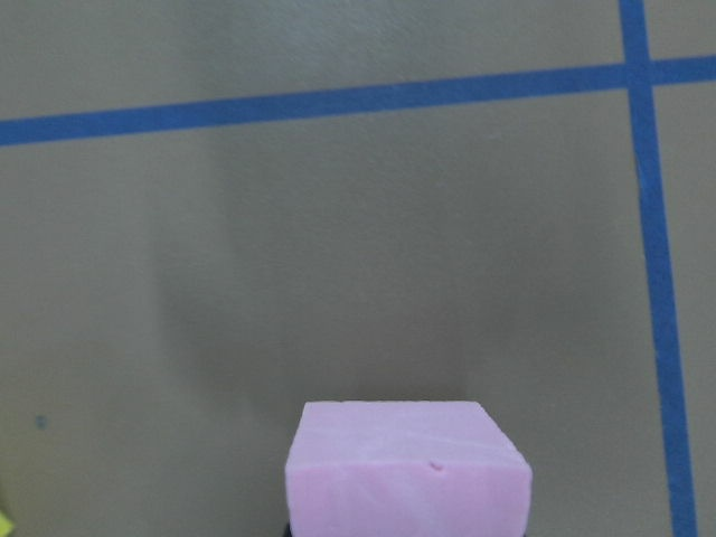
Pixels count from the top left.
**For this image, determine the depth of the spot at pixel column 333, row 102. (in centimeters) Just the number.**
20.2

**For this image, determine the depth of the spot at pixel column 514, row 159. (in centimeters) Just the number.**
20.2

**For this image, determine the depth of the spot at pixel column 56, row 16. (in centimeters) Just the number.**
20.1

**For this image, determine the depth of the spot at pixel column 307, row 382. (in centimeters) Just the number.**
20.3

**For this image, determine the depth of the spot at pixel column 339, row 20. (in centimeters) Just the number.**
20.1

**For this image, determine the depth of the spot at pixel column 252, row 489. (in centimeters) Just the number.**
20.3

